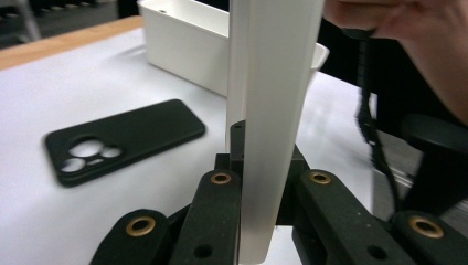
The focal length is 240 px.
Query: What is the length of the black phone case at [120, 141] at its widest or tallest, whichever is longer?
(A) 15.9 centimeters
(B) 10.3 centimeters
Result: (A)
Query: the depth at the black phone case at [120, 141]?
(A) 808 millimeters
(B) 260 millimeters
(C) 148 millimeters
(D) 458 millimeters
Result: (B)
